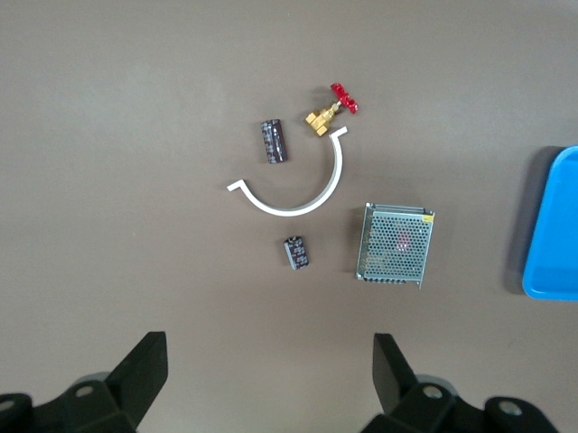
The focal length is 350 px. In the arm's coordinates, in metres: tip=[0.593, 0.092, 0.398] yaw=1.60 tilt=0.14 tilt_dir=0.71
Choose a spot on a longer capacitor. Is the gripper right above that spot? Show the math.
Longer capacitor: pixel (275, 142)
Going straight down, the gripper lands at: (263, 211)
Error right in the image: about 0.020 m
Error up in the image: about 0.106 m
Image right, in the arm's axes = (cos(yaw), sin(yaw)) = (cos(1.60), sin(1.60)) = (-0.029, 1.000)
Image up, in the arm's axes = (-sin(yaw), cos(yaw)) = (-1.000, -0.029)
Move = error right * image right + error up * image up = 0.020 * (-0.029, 1.000) + 0.106 * (-1.000, -0.029) = (-0.107, 0.017) m
New position = tip + move = (0.593, 0.092) + (-0.107, 0.017) = (0.486, 0.109) m
Length of the move = sqrt((-0.107)^2 + 0.017^2) = 0.108 m
Lined up (within 0.02 m)? 0.108 >= 0.02, so no
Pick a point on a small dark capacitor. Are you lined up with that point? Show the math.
Small dark capacitor: pixel (297, 252)
Going straight down, the gripper lands at: (263, 211)
Error right in the image: about 0.051 m
Error up in the image: about -0.064 m
Image right, in the arm's axes = (cos(yaw), sin(yaw)) = (cos(1.60), sin(1.60)) = (-0.029, 1.000)
Image up, in the arm's axes = (-sin(yaw), cos(yaw)) = (-1.000, -0.029)
Move = error right * image right + error up * image up = 0.051 * (-0.029, 1.000) + (-0.064) * (-1.000, -0.029) = (0.063, 0.053) m
New position = tip + move = (0.593, 0.092) + (0.063, 0.053) = (0.656, 0.145) m
Length of the move = sqrt(0.063^2 + 0.053^2) = 0.082 m
Lined up (within 0.02 m)? 0.082 >= 0.02, so no
